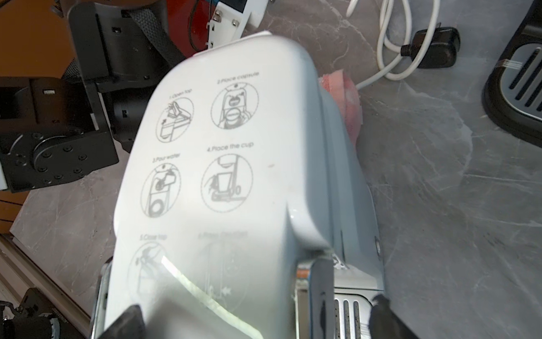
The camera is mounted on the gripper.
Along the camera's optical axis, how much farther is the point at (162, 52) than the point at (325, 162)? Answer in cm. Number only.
9.5
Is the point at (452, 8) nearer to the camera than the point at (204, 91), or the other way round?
point at (204, 91)
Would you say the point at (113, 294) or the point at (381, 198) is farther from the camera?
point at (381, 198)
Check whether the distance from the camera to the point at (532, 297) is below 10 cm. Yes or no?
No
